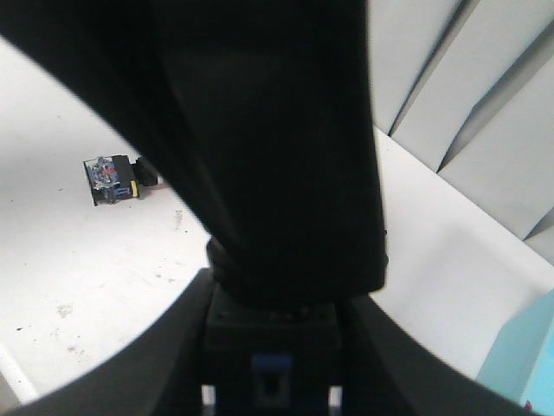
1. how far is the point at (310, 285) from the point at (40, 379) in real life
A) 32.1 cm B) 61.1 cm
A) 32.1 cm
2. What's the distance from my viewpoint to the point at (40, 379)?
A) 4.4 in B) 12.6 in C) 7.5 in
B) 12.6 in
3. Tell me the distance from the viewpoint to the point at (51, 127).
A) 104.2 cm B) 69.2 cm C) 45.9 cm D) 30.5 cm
C) 45.9 cm
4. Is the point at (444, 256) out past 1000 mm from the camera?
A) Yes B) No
B) No
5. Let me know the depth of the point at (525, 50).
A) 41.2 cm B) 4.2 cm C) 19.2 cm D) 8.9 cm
A) 41.2 cm
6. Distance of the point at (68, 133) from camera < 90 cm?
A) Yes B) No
A) Yes
